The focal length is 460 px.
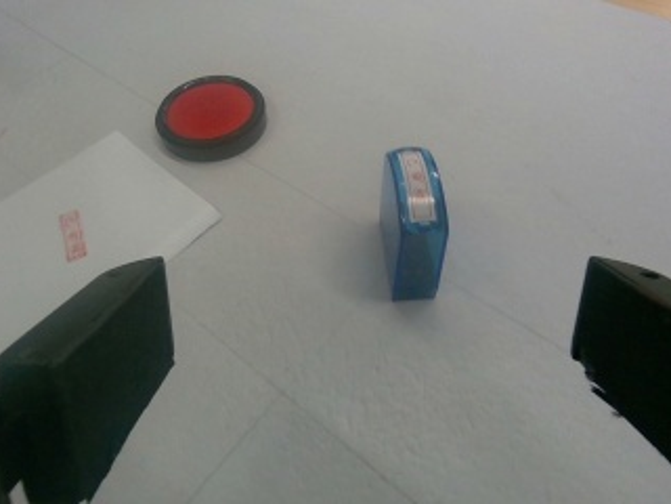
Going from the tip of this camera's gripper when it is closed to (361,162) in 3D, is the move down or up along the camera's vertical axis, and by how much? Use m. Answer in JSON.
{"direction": "up", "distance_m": 0.060}

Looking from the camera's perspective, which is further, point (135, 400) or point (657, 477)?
point (657, 477)

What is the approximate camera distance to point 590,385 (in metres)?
0.195

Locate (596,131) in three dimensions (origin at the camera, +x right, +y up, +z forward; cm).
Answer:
(16.1, 7.4, 28.0)

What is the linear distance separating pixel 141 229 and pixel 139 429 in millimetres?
108

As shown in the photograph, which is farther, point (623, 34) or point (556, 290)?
point (623, 34)

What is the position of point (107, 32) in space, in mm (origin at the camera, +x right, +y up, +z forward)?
(-183, 176, 361)

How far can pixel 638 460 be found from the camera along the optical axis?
178mm

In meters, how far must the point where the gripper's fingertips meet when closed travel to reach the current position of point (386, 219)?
0.107

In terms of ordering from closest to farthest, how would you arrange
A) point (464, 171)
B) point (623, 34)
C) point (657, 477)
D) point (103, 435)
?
1. point (103, 435)
2. point (657, 477)
3. point (464, 171)
4. point (623, 34)

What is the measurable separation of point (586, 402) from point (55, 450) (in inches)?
7.74

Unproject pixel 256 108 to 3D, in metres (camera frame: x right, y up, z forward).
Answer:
(-0.049, 0.090, 0.284)

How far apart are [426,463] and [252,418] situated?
7.3 cm

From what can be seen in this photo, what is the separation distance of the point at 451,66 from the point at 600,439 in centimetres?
25.1

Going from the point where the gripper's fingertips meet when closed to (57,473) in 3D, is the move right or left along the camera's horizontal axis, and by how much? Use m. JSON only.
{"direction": "left", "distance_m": 0.046}

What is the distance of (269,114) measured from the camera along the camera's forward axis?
0.300 metres

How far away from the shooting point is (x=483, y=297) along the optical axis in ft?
0.723

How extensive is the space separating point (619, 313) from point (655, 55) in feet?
1.085

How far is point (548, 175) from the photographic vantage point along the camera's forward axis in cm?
26.2

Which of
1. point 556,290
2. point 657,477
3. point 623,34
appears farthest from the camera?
point 623,34

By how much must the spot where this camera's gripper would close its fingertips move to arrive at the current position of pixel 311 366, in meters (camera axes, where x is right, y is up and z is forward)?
(-0.018, -0.045, 0.092)

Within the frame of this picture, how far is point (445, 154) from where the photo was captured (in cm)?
27.4

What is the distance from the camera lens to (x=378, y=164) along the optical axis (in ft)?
0.890

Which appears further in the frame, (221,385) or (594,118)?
(594,118)

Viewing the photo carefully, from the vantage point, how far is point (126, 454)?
0.186m

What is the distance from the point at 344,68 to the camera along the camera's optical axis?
0.325 metres

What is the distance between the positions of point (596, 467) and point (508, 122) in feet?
0.651
